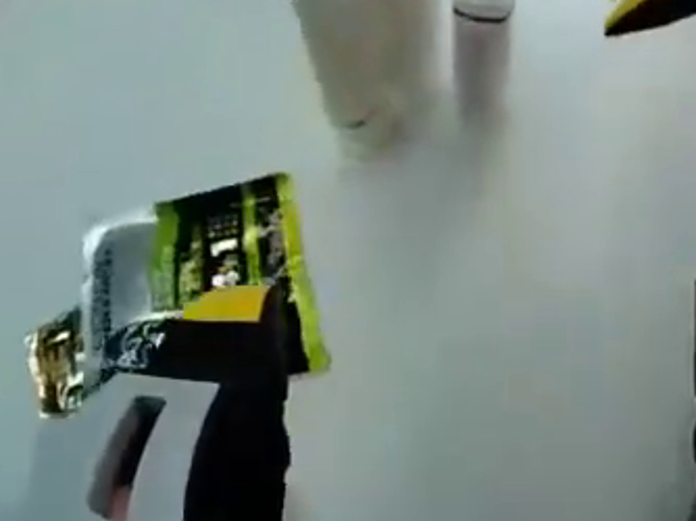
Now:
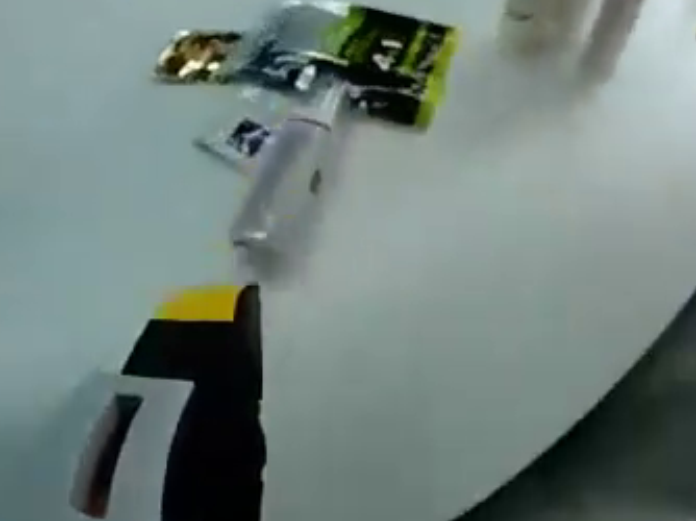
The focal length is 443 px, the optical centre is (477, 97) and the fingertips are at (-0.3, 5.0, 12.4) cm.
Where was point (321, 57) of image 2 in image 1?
[162, 317]
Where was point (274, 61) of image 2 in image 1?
[122, 346]
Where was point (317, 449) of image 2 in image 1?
out of view
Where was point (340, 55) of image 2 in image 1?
[178, 302]
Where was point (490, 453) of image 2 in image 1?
out of view
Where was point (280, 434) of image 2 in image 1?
out of view
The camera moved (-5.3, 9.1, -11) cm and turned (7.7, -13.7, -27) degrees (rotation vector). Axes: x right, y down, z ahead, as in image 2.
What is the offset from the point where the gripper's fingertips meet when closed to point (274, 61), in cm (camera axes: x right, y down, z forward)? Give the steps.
Same point in image 1: (122, 346)
Lens distortion: too large to triangulate
Depth ≈ 29.9 cm
Right of the camera ≈ -14.9 cm
Down from the camera ≈ -2.6 cm
Offset = (right, down, depth) − fingertips = (-14.9, -2.6, 29.9) − (-0.3, 5.0, 12.4) = (-14.6, -7.6, 17.5) cm
Between the fingers? no
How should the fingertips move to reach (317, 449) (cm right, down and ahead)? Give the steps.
Same point in image 1: out of view, so can't triangulate
Depth ≈ 13.6 cm
Right of the camera ≈ -6.9 cm
Down from the camera ≈ 15.2 cm
Offset = (right, down, depth) − fingertips = (-6.9, 15.2, 13.6) − (-0.3, 5.0, 12.4) = (-6.6, 10.2, 1.2) cm
Between the fingers? no
